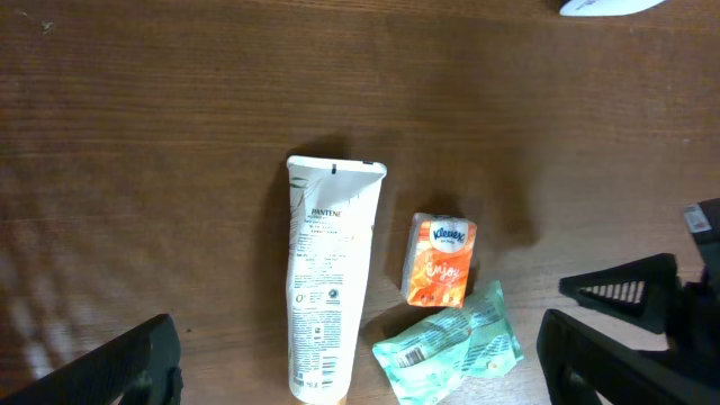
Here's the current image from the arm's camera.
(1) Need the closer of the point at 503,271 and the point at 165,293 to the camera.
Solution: point at 165,293
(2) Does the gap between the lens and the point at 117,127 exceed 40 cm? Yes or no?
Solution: No
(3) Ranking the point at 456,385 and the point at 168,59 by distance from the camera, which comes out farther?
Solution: point at 456,385
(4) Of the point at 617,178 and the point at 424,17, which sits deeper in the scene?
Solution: point at 617,178
